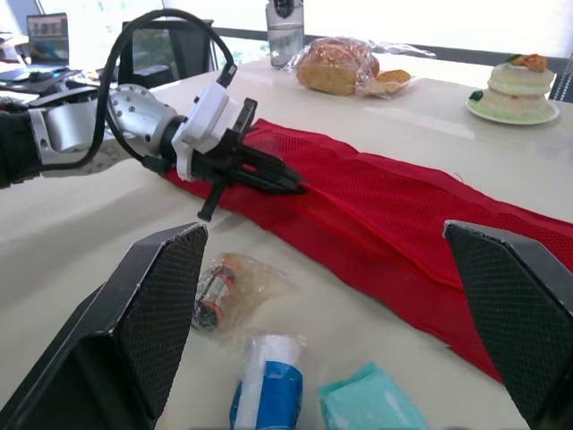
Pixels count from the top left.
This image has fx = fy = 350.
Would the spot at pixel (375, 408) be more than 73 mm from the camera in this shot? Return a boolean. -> True
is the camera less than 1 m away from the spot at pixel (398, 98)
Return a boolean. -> True
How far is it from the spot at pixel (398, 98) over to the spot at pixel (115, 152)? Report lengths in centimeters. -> About 46.3 cm.
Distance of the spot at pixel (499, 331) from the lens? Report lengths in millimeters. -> Looks like 76 mm.
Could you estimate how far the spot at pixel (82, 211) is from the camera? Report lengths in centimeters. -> Close to 37.9 cm.
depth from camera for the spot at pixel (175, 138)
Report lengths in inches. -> Approximately 11.6 in.
